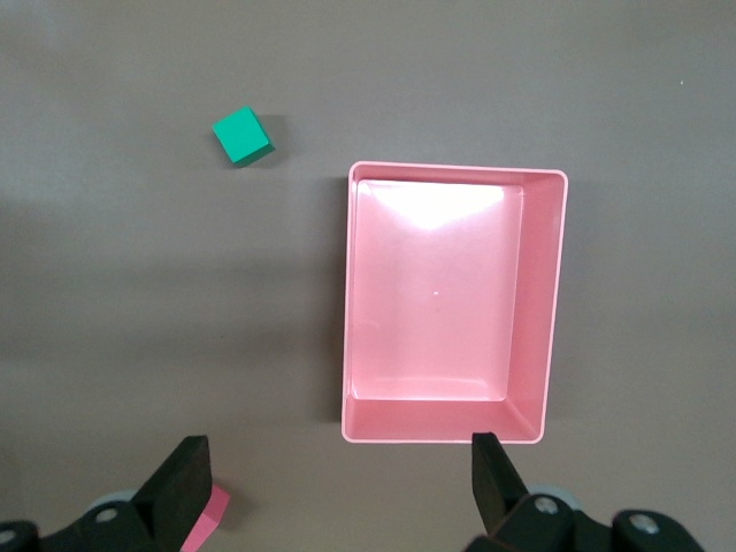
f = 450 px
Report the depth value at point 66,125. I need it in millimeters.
547 mm
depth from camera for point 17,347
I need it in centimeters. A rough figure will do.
58 cm
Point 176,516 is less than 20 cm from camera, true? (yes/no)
yes
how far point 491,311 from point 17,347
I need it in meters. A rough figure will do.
0.64 m
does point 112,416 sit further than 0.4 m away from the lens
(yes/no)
yes
